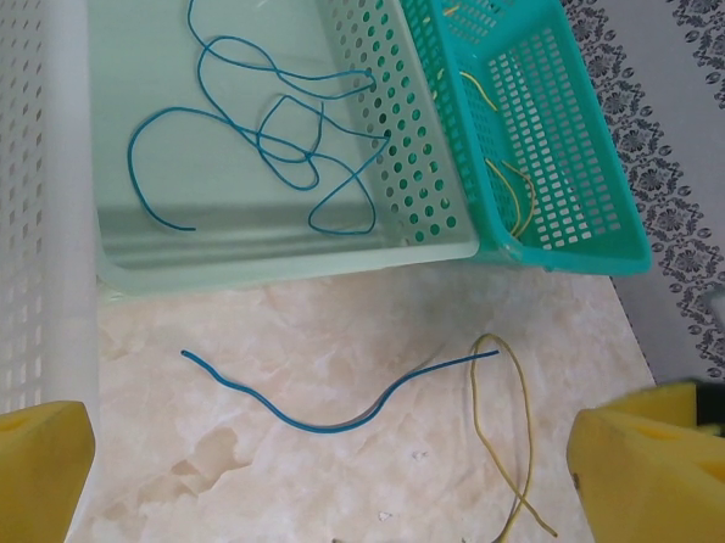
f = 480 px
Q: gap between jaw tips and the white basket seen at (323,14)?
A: Around 430 millimeters to the white basket seen at (323,14).
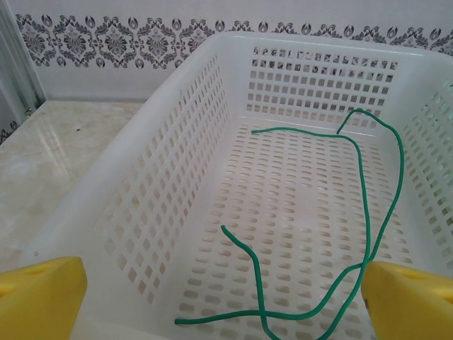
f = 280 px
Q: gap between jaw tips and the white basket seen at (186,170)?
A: Around 148 millimeters to the white basket seen at (186,170).
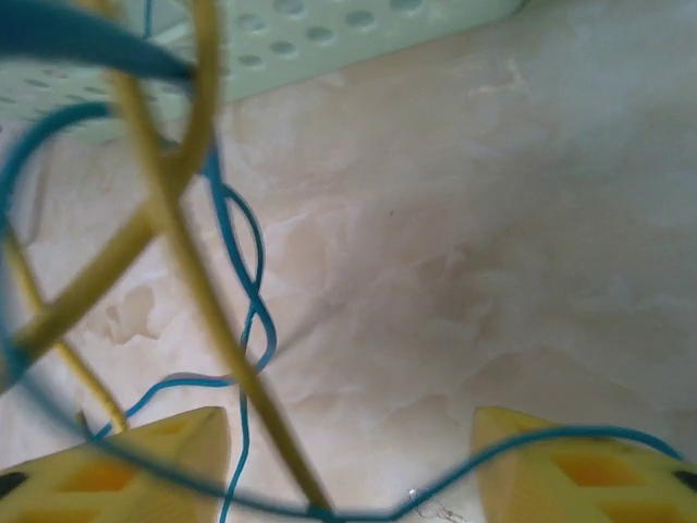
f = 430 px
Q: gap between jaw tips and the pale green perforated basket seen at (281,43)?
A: Around 119 millimeters to the pale green perforated basket seen at (281,43).
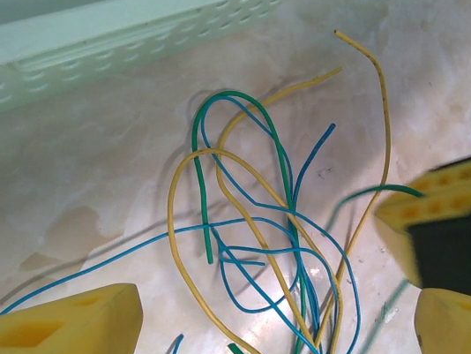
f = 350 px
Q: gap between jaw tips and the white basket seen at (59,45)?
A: Around 103 millimeters to the white basket seen at (59,45).
